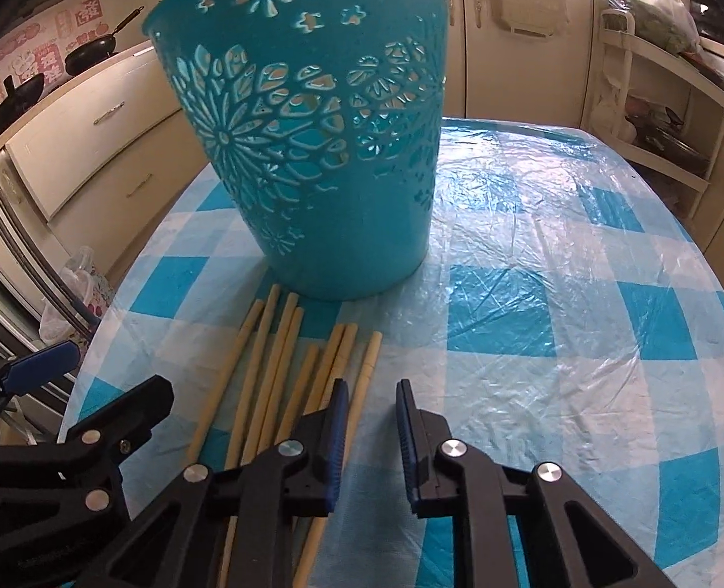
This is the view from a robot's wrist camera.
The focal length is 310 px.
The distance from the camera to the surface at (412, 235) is 14.7 centimetres.
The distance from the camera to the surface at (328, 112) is 8.3 centimetres.
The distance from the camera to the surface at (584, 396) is 10.9 centimetres.
